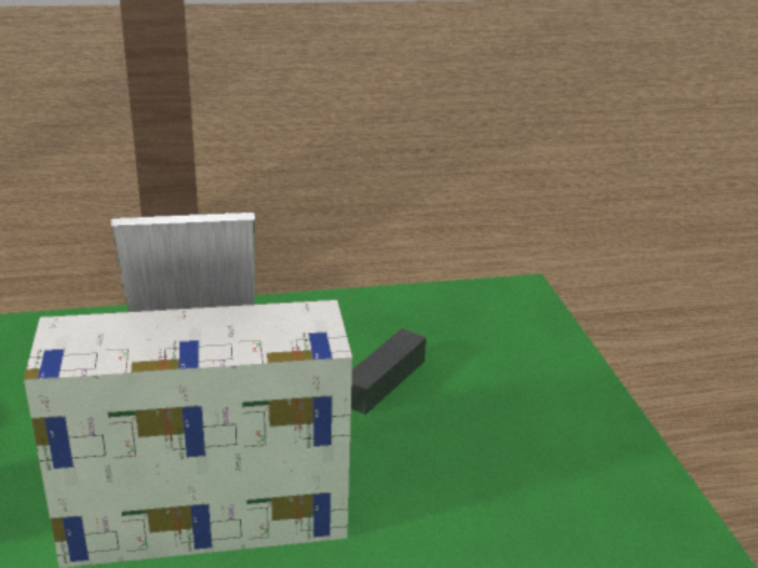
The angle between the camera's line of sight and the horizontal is 30 deg.
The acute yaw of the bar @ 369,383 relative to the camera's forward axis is 32 deg.
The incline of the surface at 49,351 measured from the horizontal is 0 deg.
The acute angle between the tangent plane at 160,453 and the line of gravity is 0 deg.
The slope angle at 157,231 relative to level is 68 deg.
